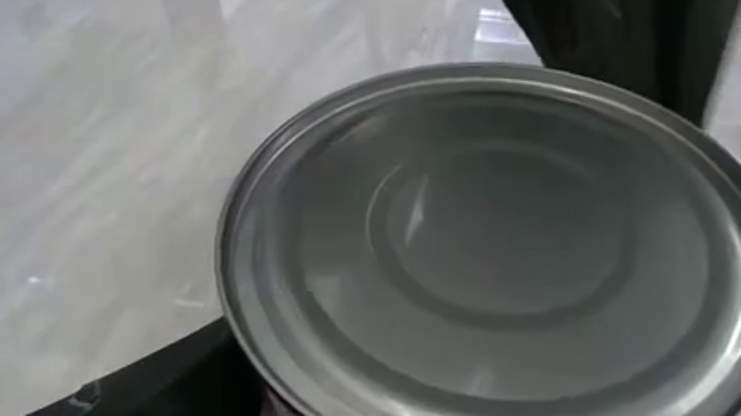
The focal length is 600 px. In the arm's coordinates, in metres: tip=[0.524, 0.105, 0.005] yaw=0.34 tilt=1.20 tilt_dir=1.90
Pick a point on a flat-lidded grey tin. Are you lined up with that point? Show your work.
Flat-lidded grey tin: pixel (508, 275)
Where the gripper would land, going straight down: (512, 343)
Gap right in the image ≈ -0.003 m
Gap up in the image ≈ -0.006 m (as if seen from straight overhead; perspective puts the point's pixel above the landing spot)
Image right, in the arm's axes = (cos(yaw), sin(yaw)) = (cos(0.34), sin(0.34)) = (0.943, 0.333)
Image up, in the arm's axes = (-sin(yaw), cos(yaw)) = (-0.333, 0.943)
Move = gap right * image right + gap up * image up = -0.003 * (0.943, 0.333) + (-0.006) * (-0.333, 0.943) = (-0.001, -0.007) m
New position = tip + move = (0.524, 0.105) + (-0.001, -0.007) = (0.523, 0.098) m
Length of the move = sqrt((-0.001)^2 + (-0.007)^2) = 0.007 m
Lined up (within 0.02 m)? 0.007 < 0.02, so yes
